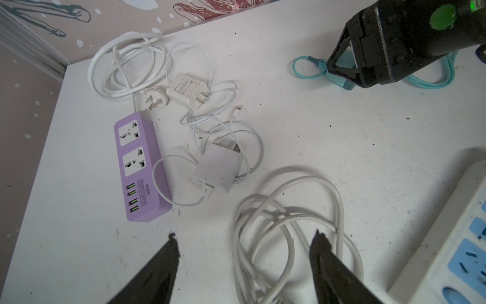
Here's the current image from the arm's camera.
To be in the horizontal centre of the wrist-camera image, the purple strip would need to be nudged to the right.
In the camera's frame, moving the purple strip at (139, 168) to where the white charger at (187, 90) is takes 0.058 metres to the right, 0.116 metres up and 0.035 metres forward.
